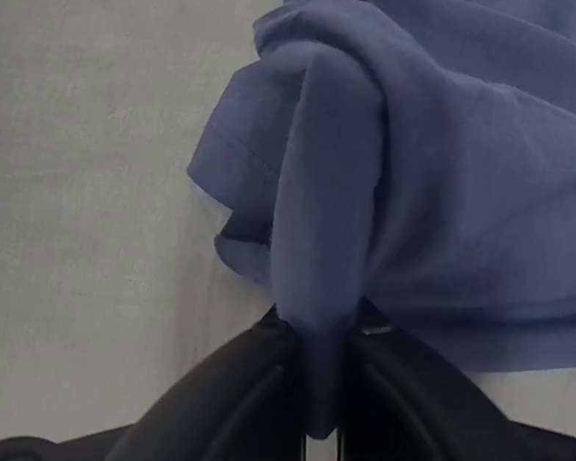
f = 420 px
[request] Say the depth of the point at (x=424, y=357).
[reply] approx. 8.5 centimeters
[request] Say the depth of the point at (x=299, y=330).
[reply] approx. 10.2 centimeters
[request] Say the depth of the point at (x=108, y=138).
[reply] approx. 15.4 centimeters
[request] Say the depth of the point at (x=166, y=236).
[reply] approx. 14.0 centimeters
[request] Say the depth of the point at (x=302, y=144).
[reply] approx. 9.2 centimeters
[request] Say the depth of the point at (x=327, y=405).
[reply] approx. 10.2 centimeters
